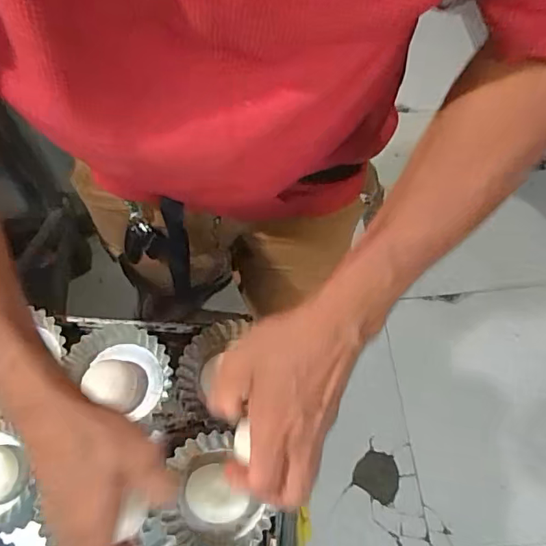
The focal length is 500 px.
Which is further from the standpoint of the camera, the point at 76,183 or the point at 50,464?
the point at 76,183

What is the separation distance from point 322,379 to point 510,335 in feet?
3.607

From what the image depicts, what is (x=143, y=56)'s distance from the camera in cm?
25.7

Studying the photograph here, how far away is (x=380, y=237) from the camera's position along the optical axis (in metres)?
0.318

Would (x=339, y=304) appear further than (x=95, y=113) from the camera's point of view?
Yes

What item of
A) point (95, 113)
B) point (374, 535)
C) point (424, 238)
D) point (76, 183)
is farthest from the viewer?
point (374, 535)

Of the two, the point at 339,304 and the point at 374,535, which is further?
the point at 374,535

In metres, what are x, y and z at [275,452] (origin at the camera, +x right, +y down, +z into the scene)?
(0.001, 0.119, 0.315)

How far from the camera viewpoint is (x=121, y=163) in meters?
0.337

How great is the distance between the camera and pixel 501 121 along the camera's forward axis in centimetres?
30.3

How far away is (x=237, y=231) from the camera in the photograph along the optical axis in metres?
0.556

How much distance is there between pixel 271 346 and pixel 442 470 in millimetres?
933

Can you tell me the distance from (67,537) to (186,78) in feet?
0.919

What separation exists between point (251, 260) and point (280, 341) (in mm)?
357

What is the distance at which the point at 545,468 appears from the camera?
3.648ft

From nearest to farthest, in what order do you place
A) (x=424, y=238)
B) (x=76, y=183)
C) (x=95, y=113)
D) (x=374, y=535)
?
(x=95, y=113), (x=424, y=238), (x=76, y=183), (x=374, y=535)

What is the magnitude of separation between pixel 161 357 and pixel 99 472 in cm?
17.0

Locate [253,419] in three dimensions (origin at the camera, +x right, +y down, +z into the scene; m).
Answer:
(-0.013, 0.098, 0.319)

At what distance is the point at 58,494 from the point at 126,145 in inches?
8.55

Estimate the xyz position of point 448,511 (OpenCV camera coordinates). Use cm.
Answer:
(37.9, 52.0, 104.6)

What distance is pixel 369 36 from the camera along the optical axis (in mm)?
257

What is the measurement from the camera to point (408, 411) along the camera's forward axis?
1.139 metres

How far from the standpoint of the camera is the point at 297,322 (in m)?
0.323
